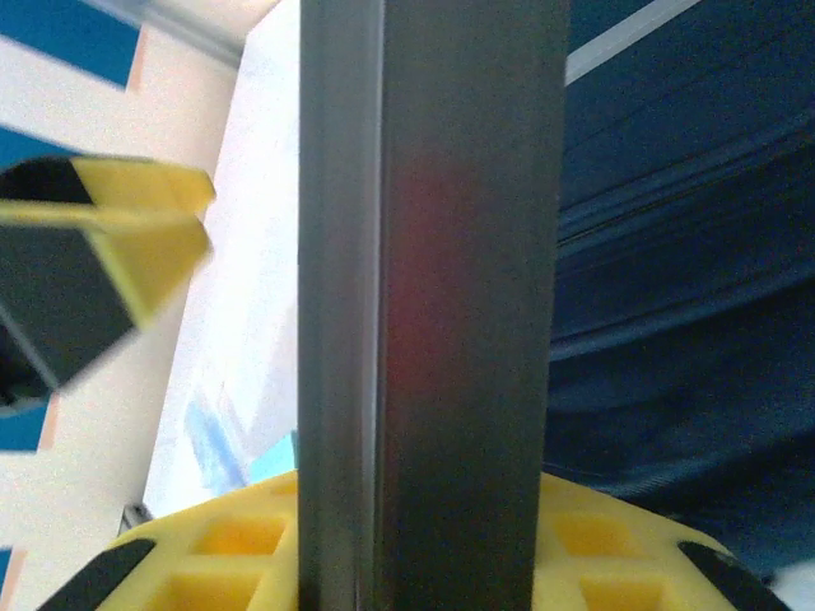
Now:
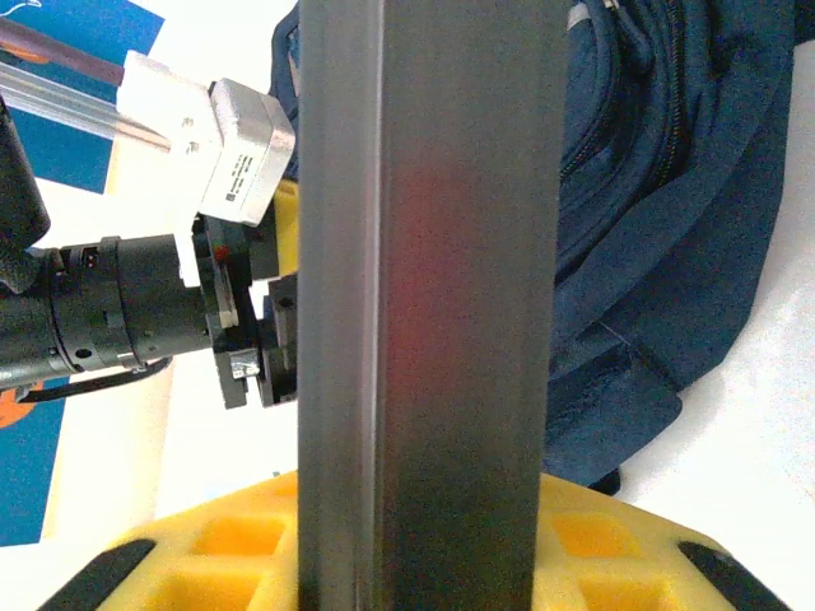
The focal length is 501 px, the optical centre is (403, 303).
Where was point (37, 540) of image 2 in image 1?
[34, 450]
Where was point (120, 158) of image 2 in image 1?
[148, 52]
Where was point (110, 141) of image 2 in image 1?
[138, 31]
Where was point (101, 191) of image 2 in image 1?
[124, 87]
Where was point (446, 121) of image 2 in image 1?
moved
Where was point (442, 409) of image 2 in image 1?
moved
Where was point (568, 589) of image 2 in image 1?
on the gripper
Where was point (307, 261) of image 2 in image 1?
moved
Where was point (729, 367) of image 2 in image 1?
out of view
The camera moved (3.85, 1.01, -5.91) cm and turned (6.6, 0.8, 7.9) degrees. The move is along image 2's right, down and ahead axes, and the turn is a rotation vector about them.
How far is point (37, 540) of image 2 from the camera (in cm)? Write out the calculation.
Match in image 1: (34, 450)
Lens distortion: small
Without the rotation = (34, 450) rotated by (-6.6, -0.8, -7.9) degrees = (34, 571)
Disparity in y = 571 − 540 = 31 px
Pixels from centre = 571 − 303 = 268 px
Depth = (focal length × move down − pixels from centre × move ahead) / disparity = (501 × 1.01 − 268 × (-5.91)) / 31 = (506.01 − (-1583.88)) / 31 = 2089.89 / 31 = 67.4 cm
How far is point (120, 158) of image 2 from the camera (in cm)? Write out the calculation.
Match in image 1: (148, 52)
Lens distortion: small
Without the rotation = (148, 52) rotated by (-6.6, -0.8, -7.9) degrees = (124, 154)
Disparity in x = 124 − 120 = 4 px, too small to triangulate
Depth by eye ≈ 82.5 cm
